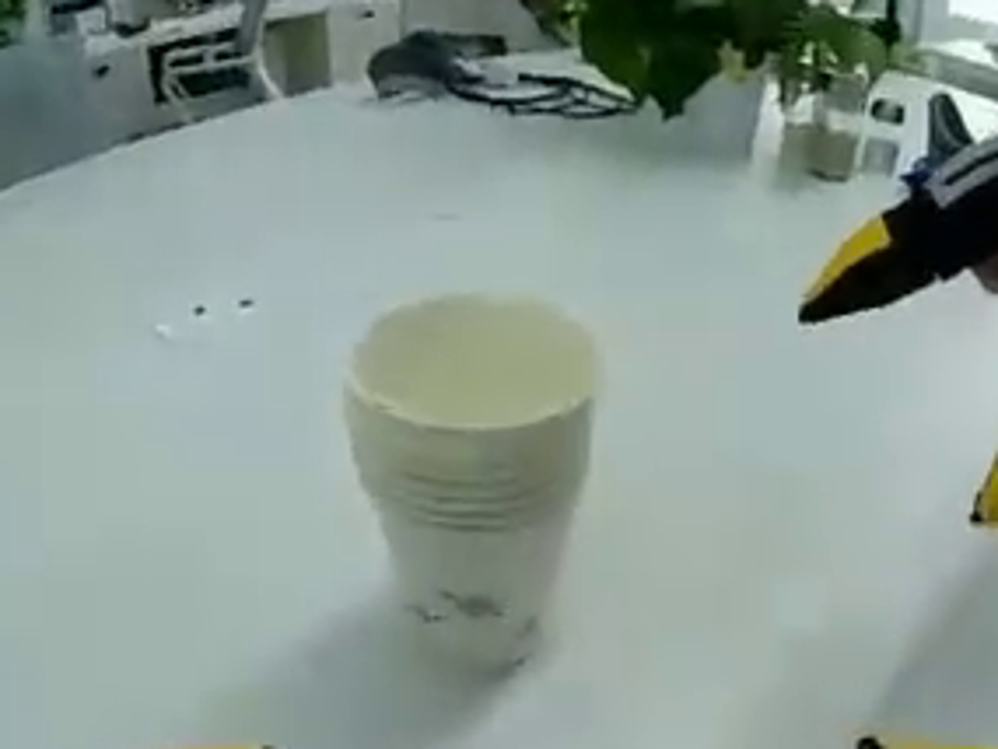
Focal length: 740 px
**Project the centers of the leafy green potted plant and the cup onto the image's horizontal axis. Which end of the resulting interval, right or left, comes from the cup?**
left

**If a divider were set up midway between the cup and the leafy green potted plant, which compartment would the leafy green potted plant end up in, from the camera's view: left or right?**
right

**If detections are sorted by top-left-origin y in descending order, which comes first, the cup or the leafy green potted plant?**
the cup

